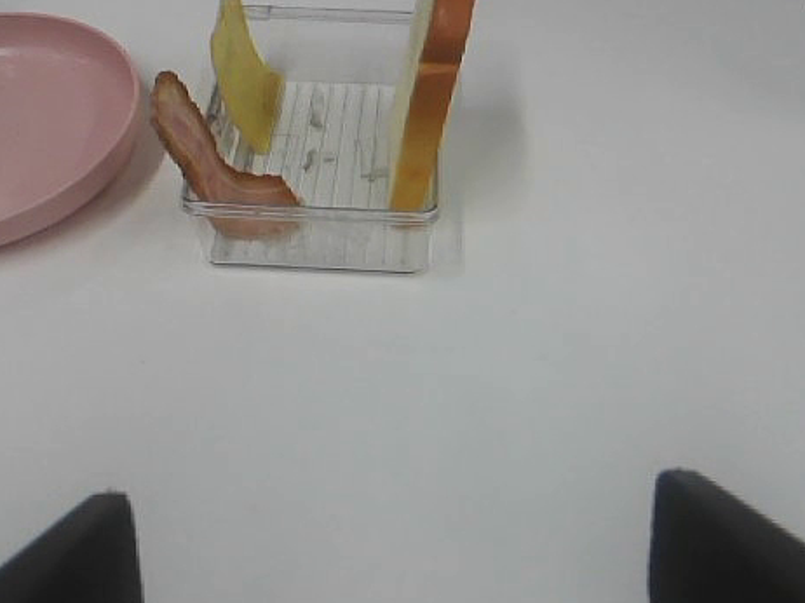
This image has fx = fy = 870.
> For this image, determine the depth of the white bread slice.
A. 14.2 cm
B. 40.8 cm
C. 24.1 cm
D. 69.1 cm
B. 40.8 cm
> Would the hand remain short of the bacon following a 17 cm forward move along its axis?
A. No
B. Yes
B. Yes
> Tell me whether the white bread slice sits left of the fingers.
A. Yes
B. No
B. No
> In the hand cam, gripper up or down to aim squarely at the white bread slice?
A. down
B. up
B. up
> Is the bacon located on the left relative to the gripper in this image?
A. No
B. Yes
B. Yes
